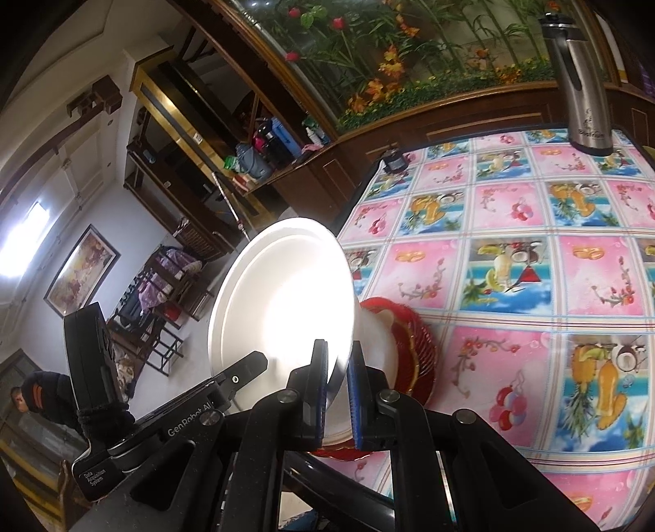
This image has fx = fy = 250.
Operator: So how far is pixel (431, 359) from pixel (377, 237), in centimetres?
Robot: approximately 31.0 cm
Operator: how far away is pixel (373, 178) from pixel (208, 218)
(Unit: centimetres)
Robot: approximately 344.6 cm
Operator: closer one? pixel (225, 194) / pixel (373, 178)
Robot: pixel (373, 178)
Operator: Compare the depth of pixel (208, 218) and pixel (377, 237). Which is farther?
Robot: pixel (208, 218)
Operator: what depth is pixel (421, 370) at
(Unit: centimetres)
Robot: approximately 20.6 cm
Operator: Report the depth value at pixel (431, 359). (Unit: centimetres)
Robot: approximately 21.7 cm
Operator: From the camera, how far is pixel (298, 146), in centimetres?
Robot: approximately 155.5 cm
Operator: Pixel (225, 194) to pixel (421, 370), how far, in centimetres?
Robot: approximately 236.5 cm
